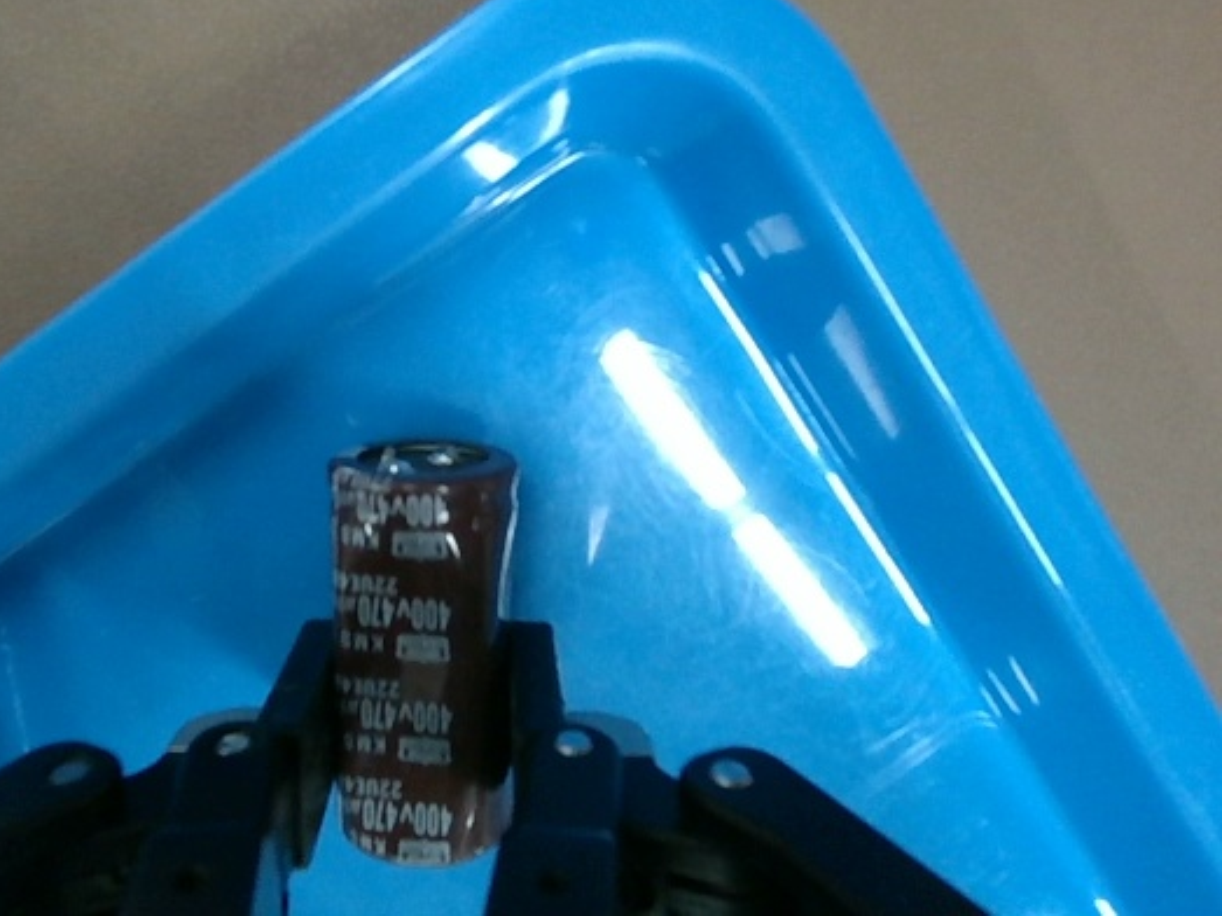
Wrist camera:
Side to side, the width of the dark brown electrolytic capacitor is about 2.4 cm.
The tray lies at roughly 12.5 cm from the camera.
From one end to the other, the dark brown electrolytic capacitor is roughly 6.4 cm.
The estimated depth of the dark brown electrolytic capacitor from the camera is 13.1 cm.
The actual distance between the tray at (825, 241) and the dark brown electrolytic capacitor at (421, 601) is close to 7.6 cm.
